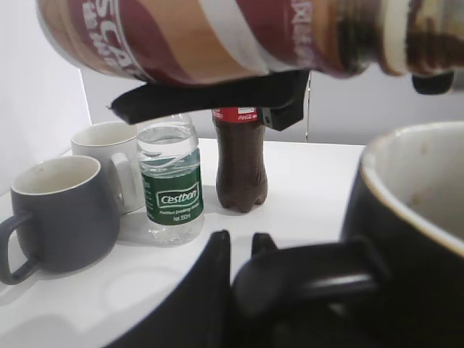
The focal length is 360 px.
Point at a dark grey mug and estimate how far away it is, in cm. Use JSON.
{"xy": [62, 213], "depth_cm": 30.9}
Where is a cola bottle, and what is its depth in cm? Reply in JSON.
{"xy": [240, 159], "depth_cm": 39.4}
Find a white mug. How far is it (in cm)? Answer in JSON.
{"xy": [109, 156], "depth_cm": 38.6}
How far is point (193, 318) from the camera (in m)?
0.070
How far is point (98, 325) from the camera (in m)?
0.281
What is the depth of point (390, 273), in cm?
6.8
